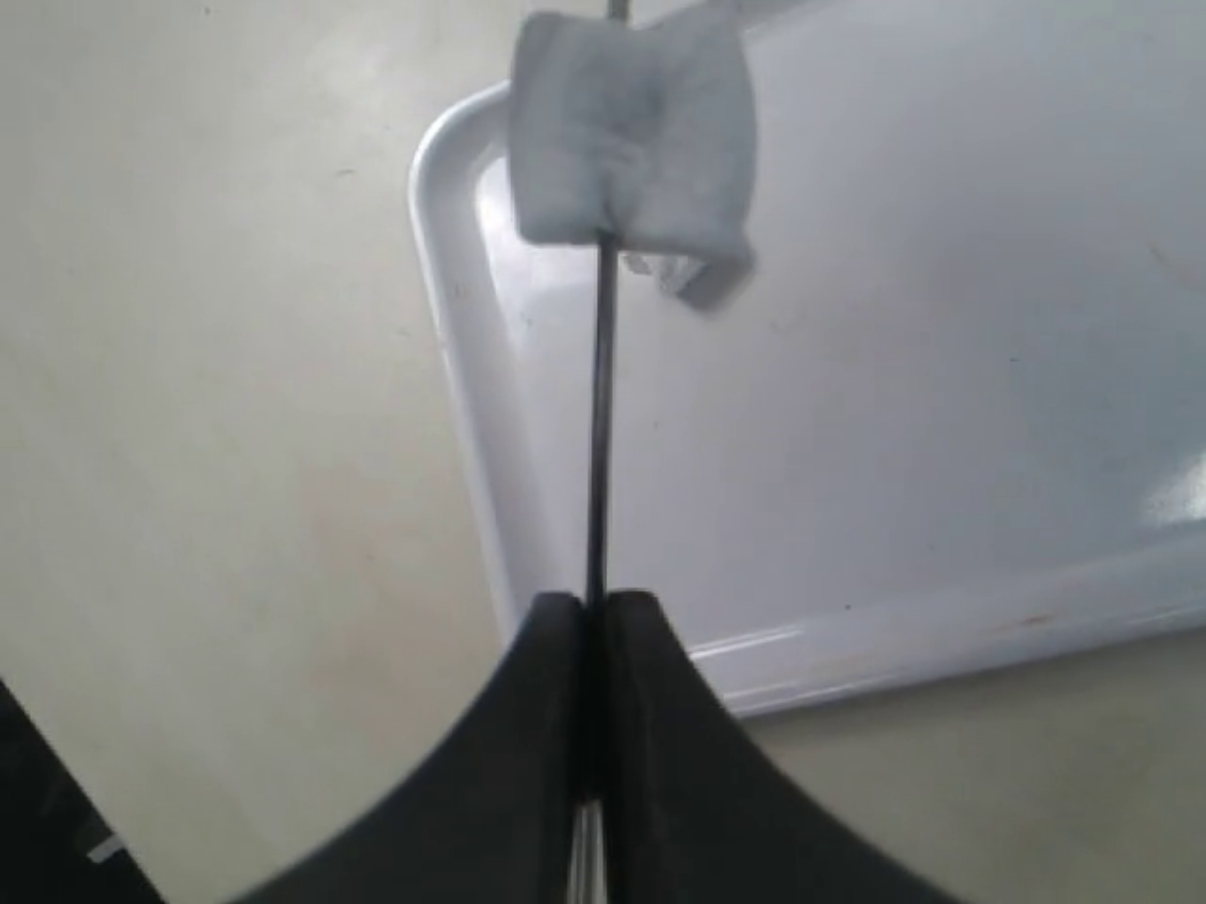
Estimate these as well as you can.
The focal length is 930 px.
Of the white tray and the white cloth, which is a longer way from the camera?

The white tray

